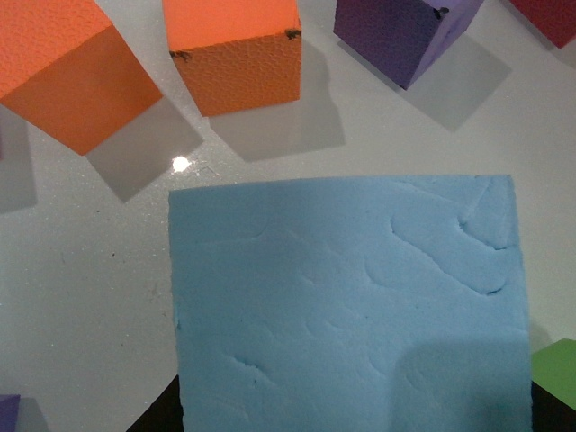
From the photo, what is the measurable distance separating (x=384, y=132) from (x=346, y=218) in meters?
0.166

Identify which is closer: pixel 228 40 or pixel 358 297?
pixel 358 297

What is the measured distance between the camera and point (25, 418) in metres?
0.184

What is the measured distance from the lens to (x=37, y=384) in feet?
0.616

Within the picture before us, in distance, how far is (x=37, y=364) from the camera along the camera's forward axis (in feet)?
0.623

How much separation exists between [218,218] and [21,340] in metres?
0.198

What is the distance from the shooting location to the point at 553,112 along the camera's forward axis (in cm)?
21.2

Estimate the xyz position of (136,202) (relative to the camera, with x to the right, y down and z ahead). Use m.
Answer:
(-0.087, -0.011, 0.207)

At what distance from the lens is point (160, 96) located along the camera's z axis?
21.5cm

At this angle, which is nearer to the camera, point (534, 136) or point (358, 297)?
point (358, 297)

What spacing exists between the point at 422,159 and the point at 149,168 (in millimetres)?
159

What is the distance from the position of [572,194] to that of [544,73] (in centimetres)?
7.7

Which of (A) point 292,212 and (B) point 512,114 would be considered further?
(B) point 512,114

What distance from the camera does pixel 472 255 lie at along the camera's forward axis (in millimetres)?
60

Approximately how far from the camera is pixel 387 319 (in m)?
0.059

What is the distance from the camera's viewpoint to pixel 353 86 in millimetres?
217

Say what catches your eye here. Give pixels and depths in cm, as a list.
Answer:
- held block [347, 306]: 5.9 cm

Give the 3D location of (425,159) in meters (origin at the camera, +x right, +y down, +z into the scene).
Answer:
(0.080, -0.036, 0.208)
